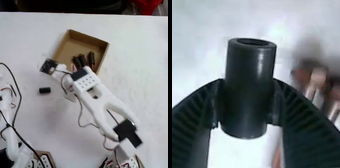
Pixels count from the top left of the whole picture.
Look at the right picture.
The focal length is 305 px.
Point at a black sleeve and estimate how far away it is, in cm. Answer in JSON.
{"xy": [250, 62], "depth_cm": 11.3}
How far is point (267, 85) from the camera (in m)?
0.118
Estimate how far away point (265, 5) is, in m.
0.149
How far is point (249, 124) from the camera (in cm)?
11.8
